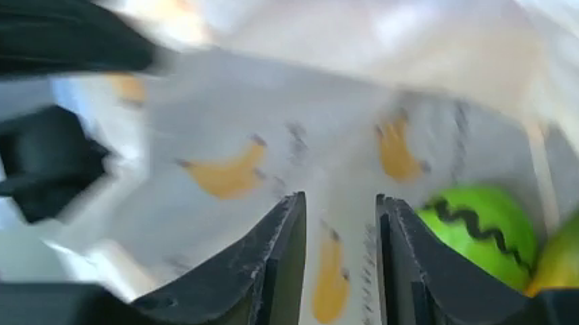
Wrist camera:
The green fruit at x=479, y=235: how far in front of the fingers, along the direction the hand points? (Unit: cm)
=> 8.5
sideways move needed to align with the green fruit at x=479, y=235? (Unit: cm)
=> right 8.1
